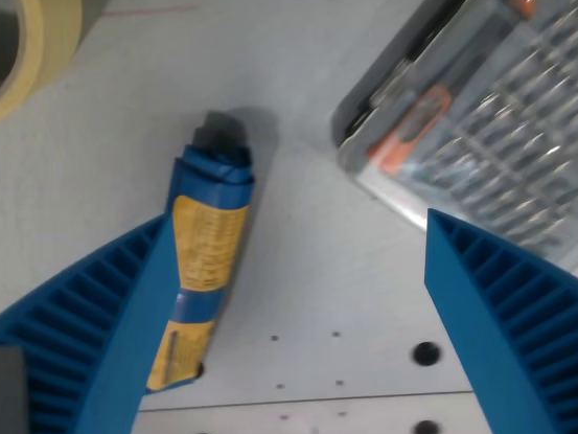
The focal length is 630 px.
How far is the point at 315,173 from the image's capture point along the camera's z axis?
12.62 inches

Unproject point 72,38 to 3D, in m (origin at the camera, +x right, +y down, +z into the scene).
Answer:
(-0.095, -0.078, 0.282)

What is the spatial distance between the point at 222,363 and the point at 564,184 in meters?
0.214

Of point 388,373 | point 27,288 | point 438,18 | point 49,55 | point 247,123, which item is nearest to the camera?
point 49,55

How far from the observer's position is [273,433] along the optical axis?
1.320 ft

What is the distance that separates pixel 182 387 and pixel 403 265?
15.5cm

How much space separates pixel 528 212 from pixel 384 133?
0.084 m

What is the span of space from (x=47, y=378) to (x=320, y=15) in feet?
0.743

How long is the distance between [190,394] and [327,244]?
0.437 ft

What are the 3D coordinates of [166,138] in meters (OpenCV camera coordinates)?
(-0.060, -0.039, 0.314)

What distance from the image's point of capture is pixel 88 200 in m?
0.330

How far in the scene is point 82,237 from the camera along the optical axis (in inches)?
13.38

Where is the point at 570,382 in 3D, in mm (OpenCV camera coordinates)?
(43, 25, 95)

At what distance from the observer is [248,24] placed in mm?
289

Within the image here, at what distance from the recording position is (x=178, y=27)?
0.290 metres

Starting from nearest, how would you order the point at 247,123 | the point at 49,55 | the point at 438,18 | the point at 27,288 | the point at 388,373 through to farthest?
1. the point at 49,55
2. the point at 438,18
3. the point at 247,123
4. the point at 27,288
5. the point at 388,373

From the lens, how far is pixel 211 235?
1.000 ft

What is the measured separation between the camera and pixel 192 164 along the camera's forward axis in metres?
0.298

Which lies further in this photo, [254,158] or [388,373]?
[388,373]

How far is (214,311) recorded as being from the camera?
33.8 centimetres

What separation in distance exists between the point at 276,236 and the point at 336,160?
0.176ft

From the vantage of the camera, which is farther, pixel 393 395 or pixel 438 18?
pixel 393 395
